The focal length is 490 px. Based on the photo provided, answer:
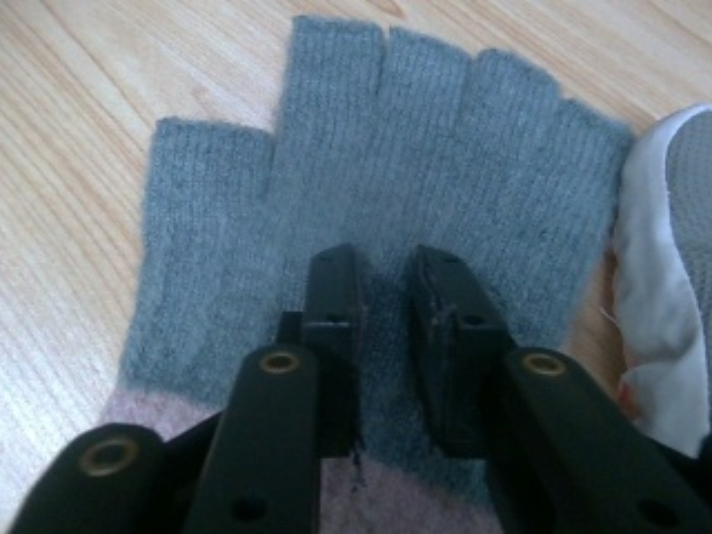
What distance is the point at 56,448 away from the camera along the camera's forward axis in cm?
10.3

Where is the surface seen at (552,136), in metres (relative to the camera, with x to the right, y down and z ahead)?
(0.041, -0.027, 0.102)

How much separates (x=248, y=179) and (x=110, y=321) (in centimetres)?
4.9

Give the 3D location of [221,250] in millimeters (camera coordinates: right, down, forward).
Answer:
(-26, -3, 93)

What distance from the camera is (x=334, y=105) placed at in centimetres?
10.4

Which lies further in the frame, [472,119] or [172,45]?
[172,45]

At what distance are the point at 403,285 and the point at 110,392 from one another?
0.224ft

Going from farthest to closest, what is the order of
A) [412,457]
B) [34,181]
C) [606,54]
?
[606,54] > [34,181] > [412,457]

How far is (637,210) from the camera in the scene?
9.3 centimetres

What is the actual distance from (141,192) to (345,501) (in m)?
0.087

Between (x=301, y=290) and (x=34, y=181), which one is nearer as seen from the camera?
(x=301, y=290)

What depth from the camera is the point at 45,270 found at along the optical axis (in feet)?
0.370

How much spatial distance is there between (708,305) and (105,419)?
0.116 m

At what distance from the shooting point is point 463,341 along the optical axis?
0.238 feet

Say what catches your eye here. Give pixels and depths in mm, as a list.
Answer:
- grey fingerless glove [388,190]: 98 mm

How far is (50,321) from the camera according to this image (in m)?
0.110

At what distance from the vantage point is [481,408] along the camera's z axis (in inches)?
2.92

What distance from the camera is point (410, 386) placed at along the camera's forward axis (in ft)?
0.306
